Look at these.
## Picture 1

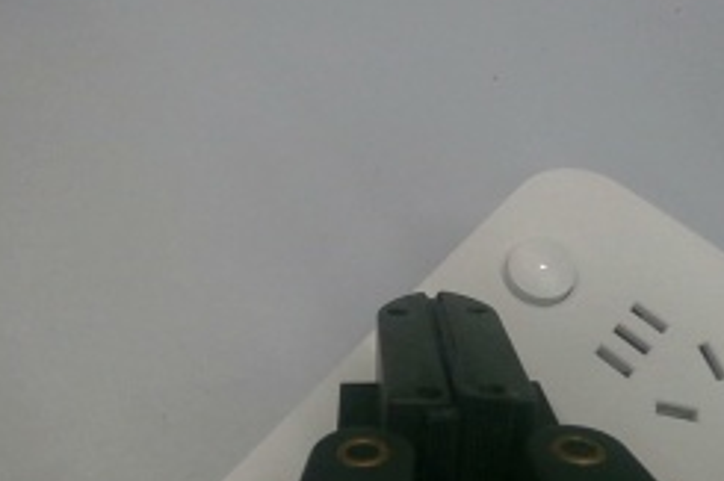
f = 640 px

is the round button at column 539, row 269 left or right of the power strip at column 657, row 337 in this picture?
left
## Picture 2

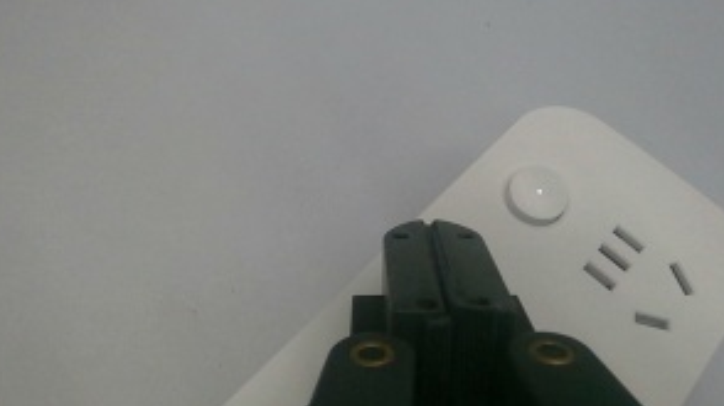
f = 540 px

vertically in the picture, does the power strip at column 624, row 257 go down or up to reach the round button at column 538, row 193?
up
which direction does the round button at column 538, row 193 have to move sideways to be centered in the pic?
left
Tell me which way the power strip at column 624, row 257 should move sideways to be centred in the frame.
left
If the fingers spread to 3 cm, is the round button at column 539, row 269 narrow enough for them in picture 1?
yes
